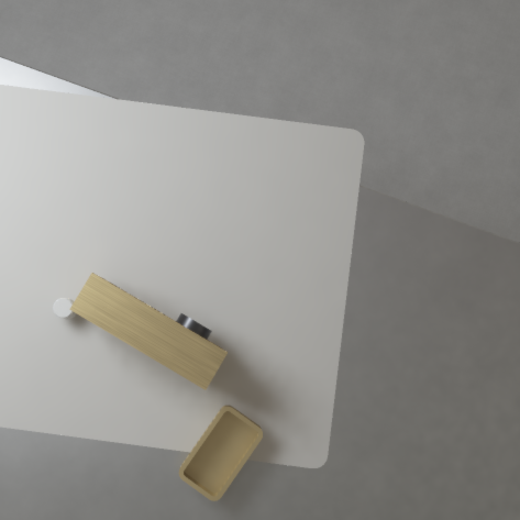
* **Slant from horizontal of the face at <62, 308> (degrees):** 0°
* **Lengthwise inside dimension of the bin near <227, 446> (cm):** 8.7 cm
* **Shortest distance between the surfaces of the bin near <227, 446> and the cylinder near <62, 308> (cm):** 20.1 cm
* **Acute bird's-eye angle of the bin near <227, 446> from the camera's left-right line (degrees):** 55°
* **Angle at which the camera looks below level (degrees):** 84°
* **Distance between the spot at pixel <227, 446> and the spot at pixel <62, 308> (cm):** 24.7 cm
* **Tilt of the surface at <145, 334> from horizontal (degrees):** 0°
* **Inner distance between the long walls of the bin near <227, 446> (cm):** 4.6 cm
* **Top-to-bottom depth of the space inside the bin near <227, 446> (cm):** 2.3 cm
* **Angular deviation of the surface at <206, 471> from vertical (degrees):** 90°
